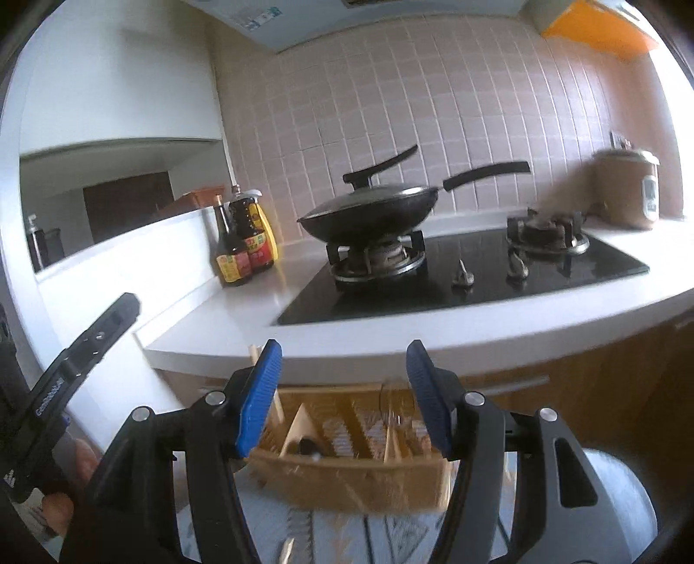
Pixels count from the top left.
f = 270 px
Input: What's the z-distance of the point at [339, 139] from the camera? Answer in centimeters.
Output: About 76 centimeters from the camera.
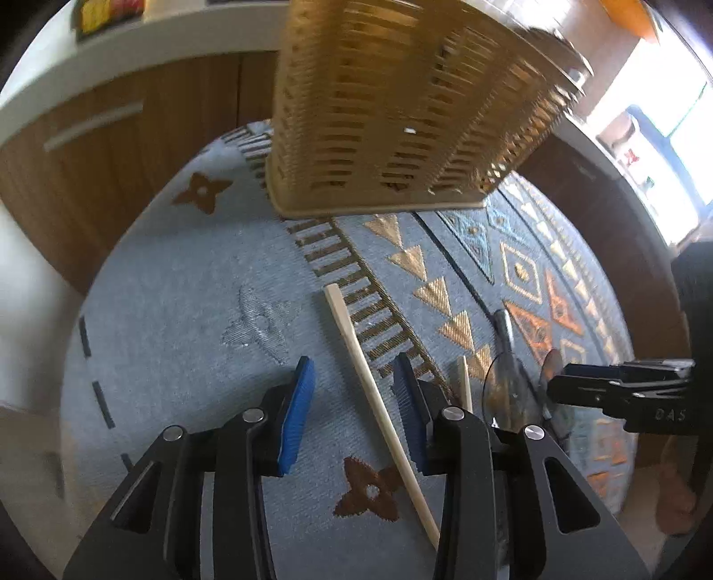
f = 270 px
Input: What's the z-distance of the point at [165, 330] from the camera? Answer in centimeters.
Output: About 12 centimeters from the camera.
